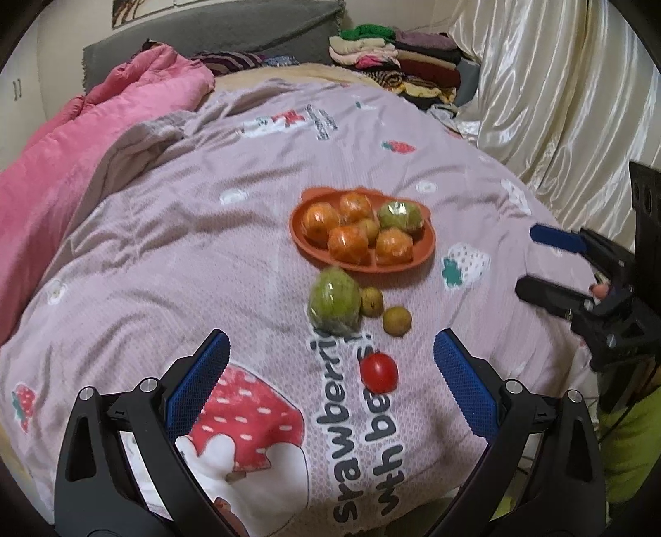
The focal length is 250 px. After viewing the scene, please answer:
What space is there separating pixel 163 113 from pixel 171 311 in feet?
1.59

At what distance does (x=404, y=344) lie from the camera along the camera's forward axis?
20.7 cm

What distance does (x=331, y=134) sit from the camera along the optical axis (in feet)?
1.47

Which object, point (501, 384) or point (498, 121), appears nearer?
point (501, 384)

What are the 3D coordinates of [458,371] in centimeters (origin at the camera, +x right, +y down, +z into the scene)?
(5.0, 4.2, 8.4)

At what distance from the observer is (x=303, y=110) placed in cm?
55.4

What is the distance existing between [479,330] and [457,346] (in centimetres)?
15.0

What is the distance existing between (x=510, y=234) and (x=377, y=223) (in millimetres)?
228

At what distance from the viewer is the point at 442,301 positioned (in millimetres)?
233

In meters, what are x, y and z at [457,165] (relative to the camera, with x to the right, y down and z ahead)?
(0.237, -0.185, 0.406)

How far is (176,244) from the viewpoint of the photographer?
24.8 cm

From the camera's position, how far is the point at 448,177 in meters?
0.37

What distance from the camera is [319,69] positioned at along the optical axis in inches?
47.64

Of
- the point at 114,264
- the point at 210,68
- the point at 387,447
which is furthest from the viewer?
the point at 210,68

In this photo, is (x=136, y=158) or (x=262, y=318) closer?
(x=262, y=318)

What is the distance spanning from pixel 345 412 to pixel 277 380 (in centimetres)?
5.6

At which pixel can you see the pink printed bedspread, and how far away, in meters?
(207, 248), 0.248 meters

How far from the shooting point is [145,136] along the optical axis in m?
0.30
